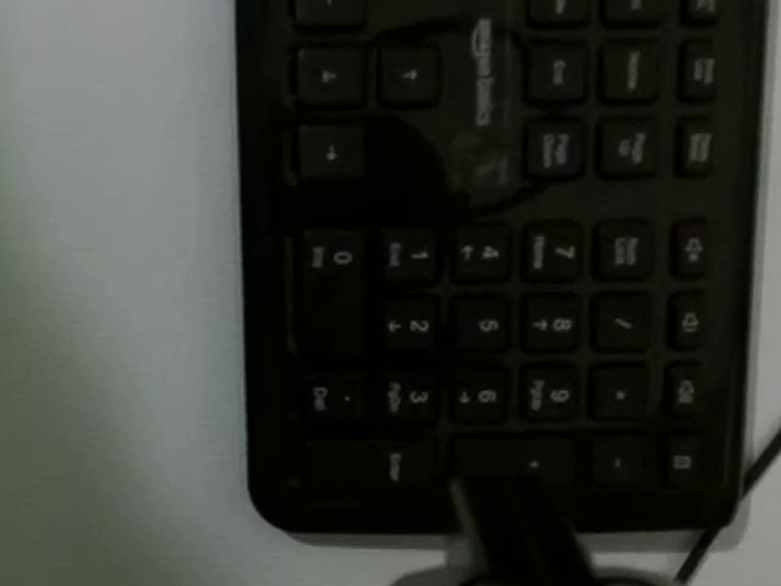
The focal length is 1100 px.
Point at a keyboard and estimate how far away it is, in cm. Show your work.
Pixel: (502, 45)
Endpoints: (242, 215), (756, 215)
Span in the image = 756 − 242 = 514 px
Actual span ≈ 13.6 cm
Distance = focal length × actual span / span in the image = 1100 × 13.6 / 514 = 29.1 cm
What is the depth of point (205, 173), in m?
0.298
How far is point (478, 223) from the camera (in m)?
0.288
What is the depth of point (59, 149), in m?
0.294
